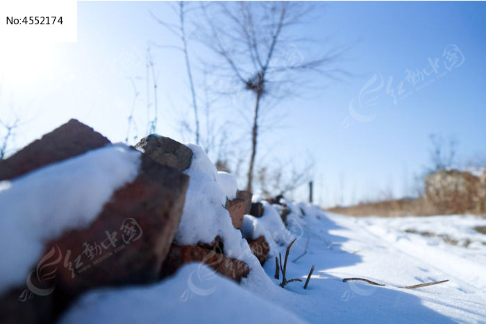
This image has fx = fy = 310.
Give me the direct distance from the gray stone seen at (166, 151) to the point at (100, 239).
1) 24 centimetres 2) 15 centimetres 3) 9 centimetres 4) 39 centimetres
1) 24 centimetres
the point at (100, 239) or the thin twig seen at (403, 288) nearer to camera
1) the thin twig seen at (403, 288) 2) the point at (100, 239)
2) the point at (100, 239)
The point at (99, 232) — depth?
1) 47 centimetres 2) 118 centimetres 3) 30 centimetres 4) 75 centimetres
1) 47 centimetres
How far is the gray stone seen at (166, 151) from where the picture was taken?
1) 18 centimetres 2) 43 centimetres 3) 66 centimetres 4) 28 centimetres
3) 66 centimetres
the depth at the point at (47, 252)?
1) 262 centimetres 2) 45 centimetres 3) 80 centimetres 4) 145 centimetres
2) 45 centimetres
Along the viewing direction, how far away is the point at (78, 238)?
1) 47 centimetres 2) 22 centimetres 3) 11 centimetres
1) 47 centimetres
